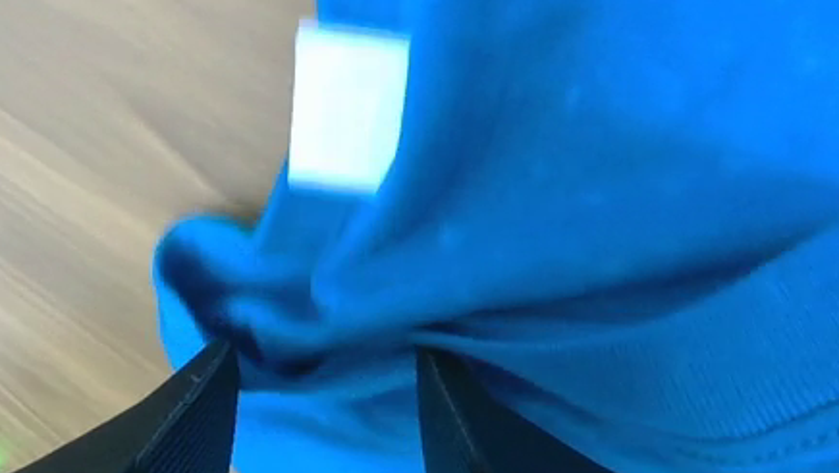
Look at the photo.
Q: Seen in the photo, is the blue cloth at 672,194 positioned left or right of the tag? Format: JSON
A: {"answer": "right"}
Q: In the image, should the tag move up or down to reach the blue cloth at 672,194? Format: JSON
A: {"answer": "down"}
